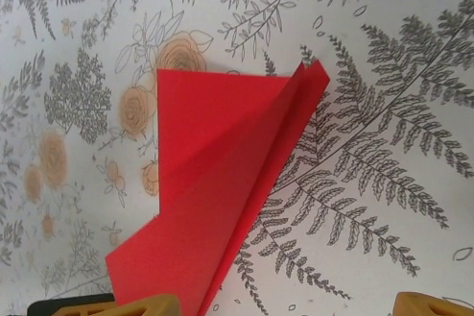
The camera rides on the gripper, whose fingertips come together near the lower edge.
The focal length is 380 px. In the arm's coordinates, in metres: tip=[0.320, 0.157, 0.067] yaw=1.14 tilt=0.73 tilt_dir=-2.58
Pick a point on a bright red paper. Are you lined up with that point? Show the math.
Bright red paper: pixel (229, 128)
Where the gripper would land if lowered vertically: (375, 259)
Offset right in the image ~ -0.067 m
Offset up in the image ~ 0.048 m
Image right, in the arm's axes = (cos(yaw), sin(yaw)) = (cos(1.14), sin(1.14)) = (0.418, 0.909)
Image up, in the arm's axes = (-sin(yaw), cos(yaw)) = (-0.909, 0.418)
Move = offset right * image right + offset up * image up = -0.067 * (0.418, 0.909) + 0.048 * (-0.909, 0.418) = (-0.072, -0.041) m
New position = tip + move = (0.320, 0.157) + (-0.072, -0.041) = (0.248, 0.116) m
Length of the move = sqrt((-0.072)**2 + (-0.041)**2) = 0.083 m
Lined up (within 0.02 m)? 0.083 >= 0.02, so no
